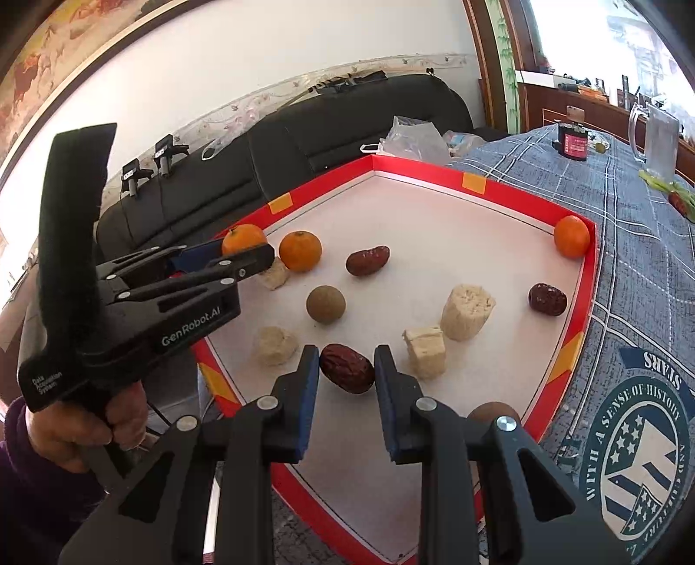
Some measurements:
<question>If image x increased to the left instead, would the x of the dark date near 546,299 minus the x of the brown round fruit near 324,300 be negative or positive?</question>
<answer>Negative.</answer>
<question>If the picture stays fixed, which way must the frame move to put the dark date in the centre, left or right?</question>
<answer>Right.</answer>
